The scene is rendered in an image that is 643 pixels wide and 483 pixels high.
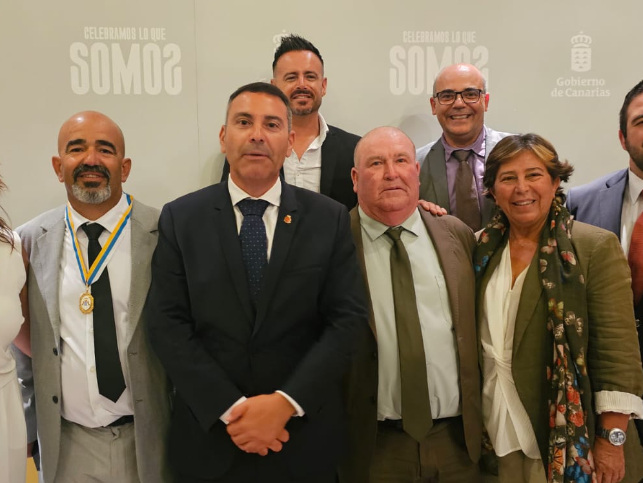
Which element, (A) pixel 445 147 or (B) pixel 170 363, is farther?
(A) pixel 445 147

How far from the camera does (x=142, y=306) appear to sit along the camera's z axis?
2151 mm

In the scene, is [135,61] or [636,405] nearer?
[636,405]

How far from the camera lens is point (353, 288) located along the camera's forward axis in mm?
2065

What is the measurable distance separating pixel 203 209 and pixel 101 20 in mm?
1930

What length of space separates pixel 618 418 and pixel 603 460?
0.53ft

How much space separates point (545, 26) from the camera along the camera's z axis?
3918 mm

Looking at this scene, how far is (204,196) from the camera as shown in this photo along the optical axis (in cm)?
210

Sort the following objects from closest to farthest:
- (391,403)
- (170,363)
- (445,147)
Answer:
1. (170,363)
2. (391,403)
3. (445,147)

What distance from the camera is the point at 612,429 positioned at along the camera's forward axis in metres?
2.20

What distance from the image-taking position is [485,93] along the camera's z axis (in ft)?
10.5

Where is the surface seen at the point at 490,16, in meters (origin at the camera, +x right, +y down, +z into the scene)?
(1.06, -1.42, 3.85)

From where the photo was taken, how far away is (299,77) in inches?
123

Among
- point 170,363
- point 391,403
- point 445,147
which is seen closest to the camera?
point 170,363

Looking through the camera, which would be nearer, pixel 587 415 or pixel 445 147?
pixel 587 415

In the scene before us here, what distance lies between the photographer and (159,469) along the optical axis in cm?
217

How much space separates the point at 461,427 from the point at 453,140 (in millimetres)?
1519

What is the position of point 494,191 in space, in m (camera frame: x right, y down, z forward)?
(0.67, -0.19, 2.36)

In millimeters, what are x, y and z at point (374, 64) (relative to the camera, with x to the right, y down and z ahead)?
(320, -1087, 3716)

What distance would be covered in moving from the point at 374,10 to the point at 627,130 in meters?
1.70

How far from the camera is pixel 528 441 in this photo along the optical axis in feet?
7.29

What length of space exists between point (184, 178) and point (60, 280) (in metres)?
1.46

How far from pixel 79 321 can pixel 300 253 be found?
2.82 ft
